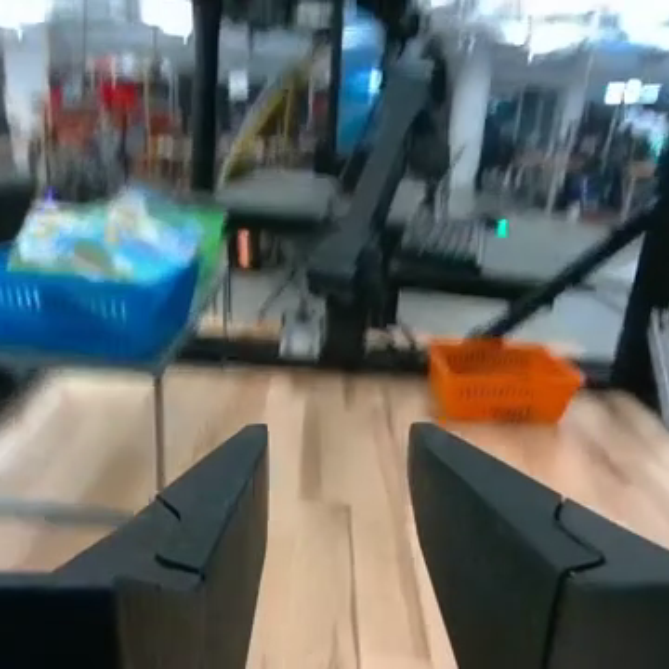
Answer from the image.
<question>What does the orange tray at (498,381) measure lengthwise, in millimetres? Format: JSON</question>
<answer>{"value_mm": 158}</answer>
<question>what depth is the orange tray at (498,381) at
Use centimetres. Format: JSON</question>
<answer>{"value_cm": 63.0}</answer>
